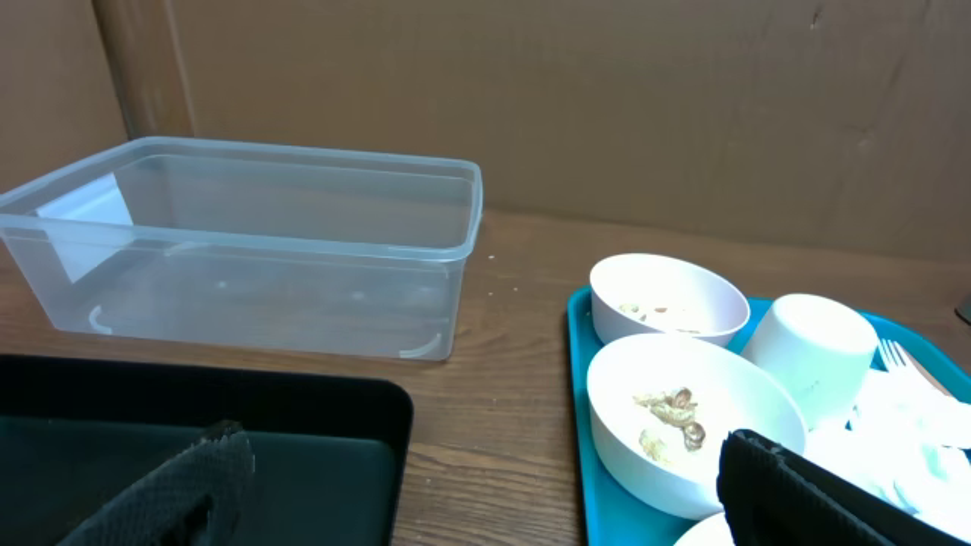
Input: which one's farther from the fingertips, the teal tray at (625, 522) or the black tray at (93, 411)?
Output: the black tray
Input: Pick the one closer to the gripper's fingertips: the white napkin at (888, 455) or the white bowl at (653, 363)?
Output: the white bowl
